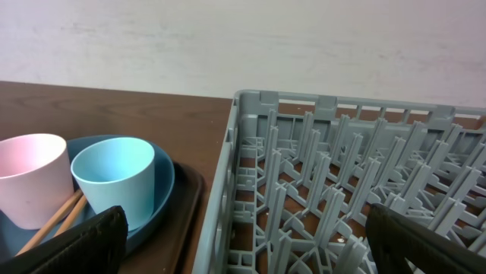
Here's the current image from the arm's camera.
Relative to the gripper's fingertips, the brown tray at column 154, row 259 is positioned 0.087 m to the left, 0.143 m down and 0.100 m forward.
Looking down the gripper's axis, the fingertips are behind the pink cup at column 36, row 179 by 0.117 m.
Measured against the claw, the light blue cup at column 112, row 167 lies left.
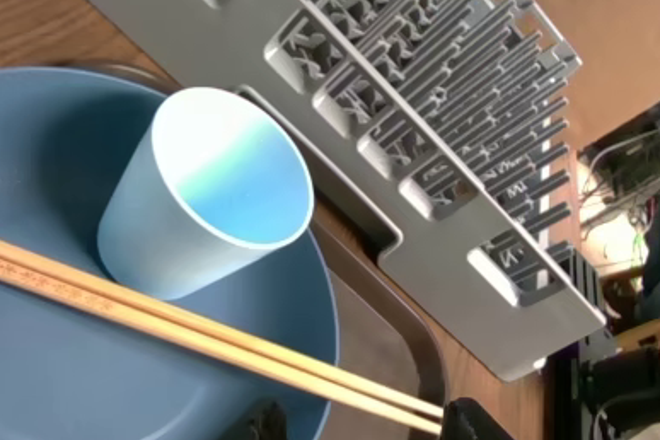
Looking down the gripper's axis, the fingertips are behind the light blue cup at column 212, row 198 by 0.184 m.
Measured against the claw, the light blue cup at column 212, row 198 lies left.
